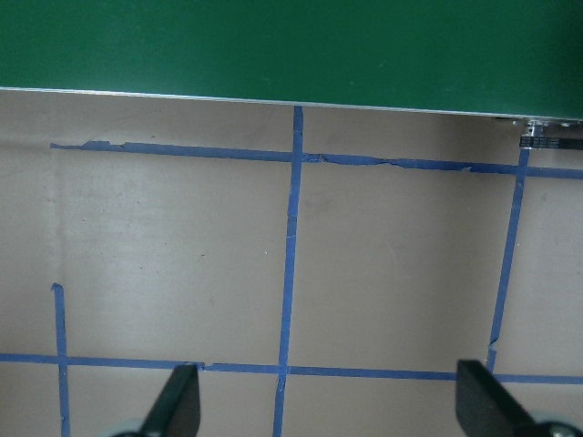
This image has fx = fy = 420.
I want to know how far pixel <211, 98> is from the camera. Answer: 353 mm from the camera.
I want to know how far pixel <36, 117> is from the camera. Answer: 422 mm from the camera.
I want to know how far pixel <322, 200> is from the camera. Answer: 445 mm from the camera.
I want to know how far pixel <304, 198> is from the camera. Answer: 444 mm from the camera.
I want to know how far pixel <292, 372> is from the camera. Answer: 482 mm from the camera.
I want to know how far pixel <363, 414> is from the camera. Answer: 494 mm from the camera.
